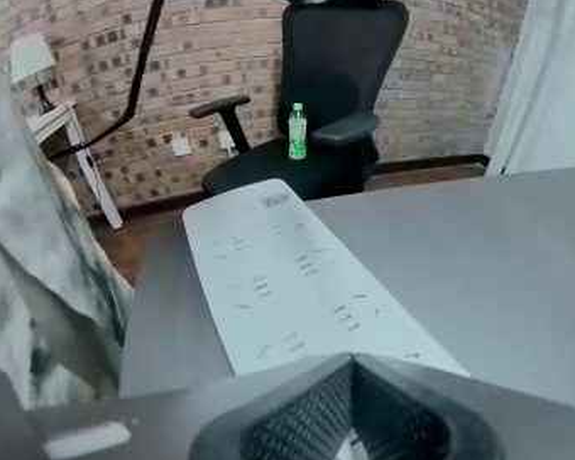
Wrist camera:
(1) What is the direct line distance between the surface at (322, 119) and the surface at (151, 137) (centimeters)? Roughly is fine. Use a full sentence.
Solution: Between the surface at (322, 119) and the surface at (151, 137), the distance is 87 cm.
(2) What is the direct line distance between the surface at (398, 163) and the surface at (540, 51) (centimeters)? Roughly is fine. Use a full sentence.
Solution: Between the surface at (398, 163) and the surface at (540, 51), the distance is 110 cm.
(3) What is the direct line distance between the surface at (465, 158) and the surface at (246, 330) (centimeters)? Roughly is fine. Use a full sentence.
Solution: Between the surface at (465, 158) and the surface at (246, 330), the distance is 208 cm.
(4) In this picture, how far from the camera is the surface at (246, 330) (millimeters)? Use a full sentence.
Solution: The camera sees the surface at (246, 330) at a depth of 147 mm.
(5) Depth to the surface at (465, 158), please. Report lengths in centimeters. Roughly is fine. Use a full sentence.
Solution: The surface at (465, 158) has a depth from the camera of 159 cm.
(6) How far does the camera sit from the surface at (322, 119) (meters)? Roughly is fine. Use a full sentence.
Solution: The depth of the surface at (322, 119) is 0.86 m.
